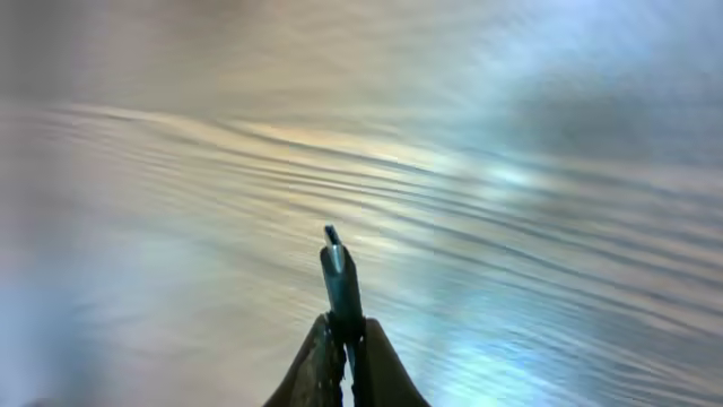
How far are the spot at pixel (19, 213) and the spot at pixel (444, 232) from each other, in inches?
15.6
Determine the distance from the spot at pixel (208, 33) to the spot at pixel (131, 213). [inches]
5.6
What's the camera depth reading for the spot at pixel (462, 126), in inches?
5.6
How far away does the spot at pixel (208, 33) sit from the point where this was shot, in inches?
7.5
